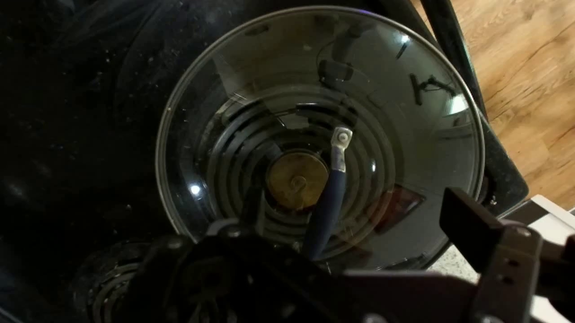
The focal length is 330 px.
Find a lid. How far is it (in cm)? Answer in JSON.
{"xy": [318, 68], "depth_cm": 28.9}
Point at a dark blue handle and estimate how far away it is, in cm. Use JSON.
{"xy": [324, 218], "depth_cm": 23.5}
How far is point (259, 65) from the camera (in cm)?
28.7
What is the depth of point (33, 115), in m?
0.308
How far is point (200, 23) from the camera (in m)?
0.281
